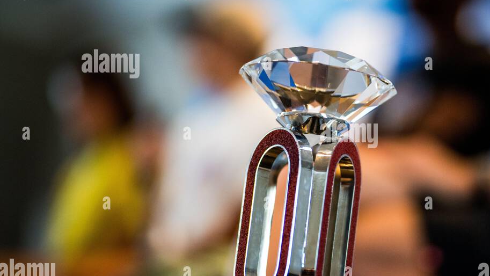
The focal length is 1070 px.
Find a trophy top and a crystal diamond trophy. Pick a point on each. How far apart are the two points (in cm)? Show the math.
Trophy top: at (316, 86), depth ~ 101.4 cm
Crystal diamond trophy: at (307, 206), depth ~ 100.2 cm
Difference across the image ~ 11.3 cm
Depth difference = 101.4 - 100.2 = 1.2 cm
Distance = sqrt(difference across the image**2 + depth difference**2) = sqrt(11.3**2 + 1.2**2) = 11.4 cm
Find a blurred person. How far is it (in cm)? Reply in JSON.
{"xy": [429, 122], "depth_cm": 248.3}
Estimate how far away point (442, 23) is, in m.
2.584
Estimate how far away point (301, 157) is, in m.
1.003
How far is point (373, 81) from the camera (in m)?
1.031
